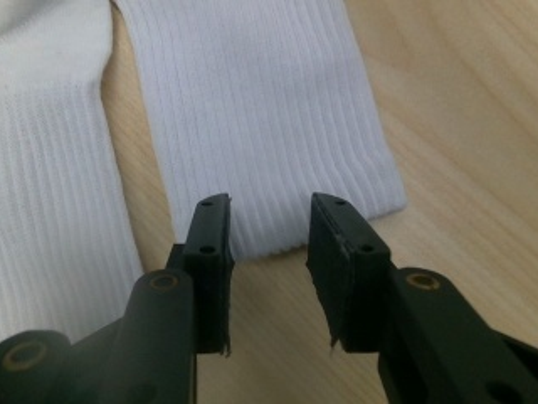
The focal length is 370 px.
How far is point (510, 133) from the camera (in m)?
0.119
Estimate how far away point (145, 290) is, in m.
0.067
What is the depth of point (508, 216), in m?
0.119
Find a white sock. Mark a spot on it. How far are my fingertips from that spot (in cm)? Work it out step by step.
Where the fingertips would meet: pixel (267, 223), depth ~ 11.2 cm
White sock: pixel (266, 132), depth ~ 12.2 cm
Ahead = object depth - fingertip depth = 12.2 - 11.2 = 1.0 cm
Right of the fingertips ~ 0.1 cm
Down from the fingertips ~ -3.0 cm
Distance = sqrt(ahead**2 + right**2 + down**2) = sqrt(1.0**2 + 0.1**2 + (-3.0)**2) = 3.2 cm
